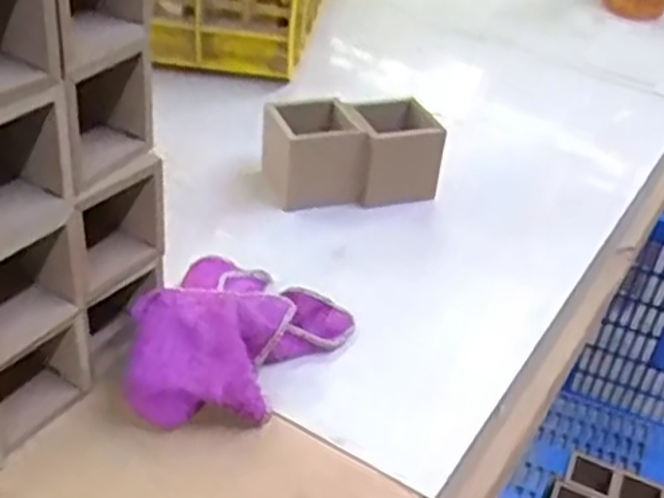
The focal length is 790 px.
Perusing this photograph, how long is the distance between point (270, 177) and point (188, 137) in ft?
0.639

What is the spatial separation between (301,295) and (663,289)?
96.2cm

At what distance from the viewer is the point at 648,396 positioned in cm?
137.9

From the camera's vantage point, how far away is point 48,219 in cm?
36.9

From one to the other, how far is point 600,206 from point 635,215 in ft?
1.808

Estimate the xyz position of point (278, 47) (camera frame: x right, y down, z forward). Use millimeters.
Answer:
(-51, -190, 757)

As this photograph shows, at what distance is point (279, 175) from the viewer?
0.592 metres

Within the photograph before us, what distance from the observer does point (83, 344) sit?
41.3 cm

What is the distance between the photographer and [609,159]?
1.067 meters

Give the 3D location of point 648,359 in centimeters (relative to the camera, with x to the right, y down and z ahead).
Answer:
(53.7, 18.7, 134.4)

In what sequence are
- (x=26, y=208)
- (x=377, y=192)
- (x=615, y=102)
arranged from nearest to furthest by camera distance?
(x=26, y=208)
(x=377, y=192)
(x=615, y=102)

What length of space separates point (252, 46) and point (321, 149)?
0.230m

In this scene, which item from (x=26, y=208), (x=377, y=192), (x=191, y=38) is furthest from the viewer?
(x=191, y=38)

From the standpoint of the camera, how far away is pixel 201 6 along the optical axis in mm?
731

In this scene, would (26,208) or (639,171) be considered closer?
(26,208)

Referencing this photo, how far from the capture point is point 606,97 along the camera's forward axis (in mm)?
908

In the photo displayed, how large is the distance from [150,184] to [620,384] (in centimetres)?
117.0

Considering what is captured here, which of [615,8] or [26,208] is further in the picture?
[615,8]

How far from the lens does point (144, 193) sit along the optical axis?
42.4 cm

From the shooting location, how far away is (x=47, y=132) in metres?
0.346

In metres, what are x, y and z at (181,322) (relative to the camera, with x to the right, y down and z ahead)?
(-0.079, 0.039, 0.415)

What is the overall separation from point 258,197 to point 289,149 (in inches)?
3.11

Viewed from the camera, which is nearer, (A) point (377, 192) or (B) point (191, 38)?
(A) point (377, 192)
